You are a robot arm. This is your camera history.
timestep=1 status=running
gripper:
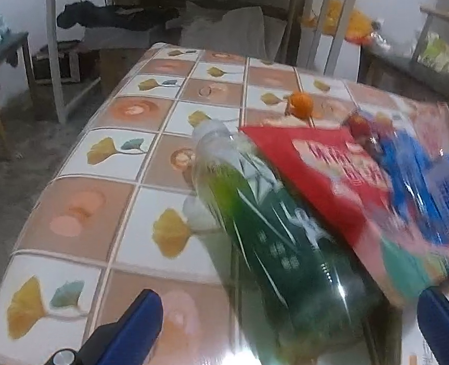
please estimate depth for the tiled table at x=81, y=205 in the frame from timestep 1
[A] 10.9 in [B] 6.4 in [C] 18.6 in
A
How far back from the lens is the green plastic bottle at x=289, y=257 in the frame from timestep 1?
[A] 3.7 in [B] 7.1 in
B
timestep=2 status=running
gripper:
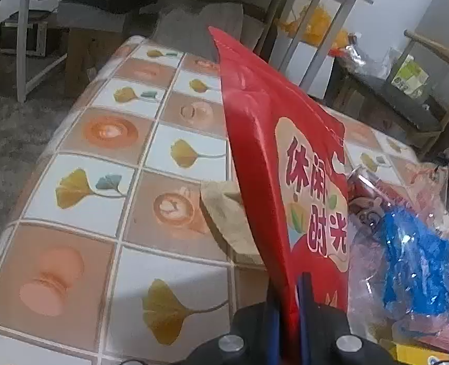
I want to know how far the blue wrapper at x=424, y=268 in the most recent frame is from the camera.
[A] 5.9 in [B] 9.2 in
B
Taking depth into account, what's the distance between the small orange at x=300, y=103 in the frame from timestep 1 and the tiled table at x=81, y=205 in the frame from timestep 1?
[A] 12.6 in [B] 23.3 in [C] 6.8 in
A
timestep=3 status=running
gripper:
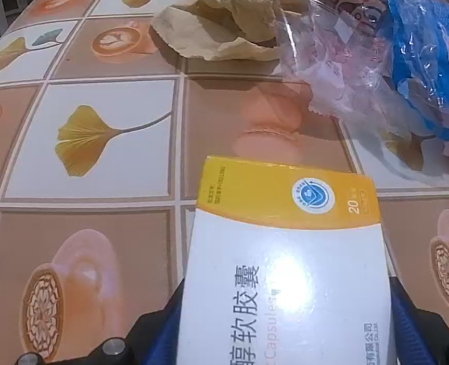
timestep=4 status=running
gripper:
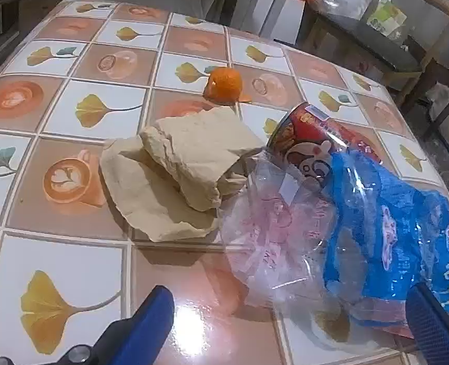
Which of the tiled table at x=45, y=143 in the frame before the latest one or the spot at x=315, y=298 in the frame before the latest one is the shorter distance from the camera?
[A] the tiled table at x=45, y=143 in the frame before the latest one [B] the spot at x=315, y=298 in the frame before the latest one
B
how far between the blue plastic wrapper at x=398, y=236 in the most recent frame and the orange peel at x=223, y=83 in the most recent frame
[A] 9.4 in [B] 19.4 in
A
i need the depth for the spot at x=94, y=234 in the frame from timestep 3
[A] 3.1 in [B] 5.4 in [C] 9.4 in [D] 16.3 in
B
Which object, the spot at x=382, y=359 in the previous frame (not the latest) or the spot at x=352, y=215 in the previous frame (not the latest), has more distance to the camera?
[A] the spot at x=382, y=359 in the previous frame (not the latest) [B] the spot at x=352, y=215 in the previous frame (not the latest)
B
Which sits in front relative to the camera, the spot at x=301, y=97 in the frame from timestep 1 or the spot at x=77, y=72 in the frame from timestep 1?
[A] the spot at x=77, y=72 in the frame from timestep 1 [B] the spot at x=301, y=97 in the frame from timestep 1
B
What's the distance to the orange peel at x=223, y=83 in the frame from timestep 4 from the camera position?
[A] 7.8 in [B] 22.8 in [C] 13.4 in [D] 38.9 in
C
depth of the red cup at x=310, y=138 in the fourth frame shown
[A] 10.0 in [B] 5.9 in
A
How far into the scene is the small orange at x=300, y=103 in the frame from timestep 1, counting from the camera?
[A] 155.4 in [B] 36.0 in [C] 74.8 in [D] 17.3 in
D
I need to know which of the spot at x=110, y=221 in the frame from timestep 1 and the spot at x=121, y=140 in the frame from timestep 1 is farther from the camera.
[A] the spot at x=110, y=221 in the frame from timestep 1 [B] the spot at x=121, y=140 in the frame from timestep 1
B
